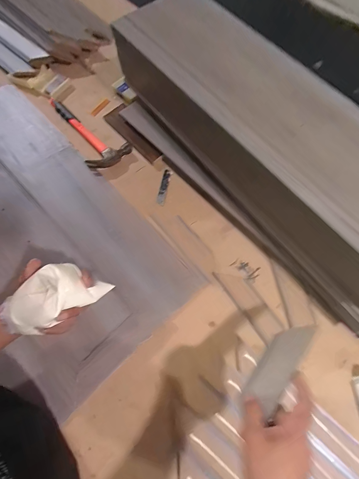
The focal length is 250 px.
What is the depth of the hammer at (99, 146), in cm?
58.7
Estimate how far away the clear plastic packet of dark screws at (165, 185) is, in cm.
54.9
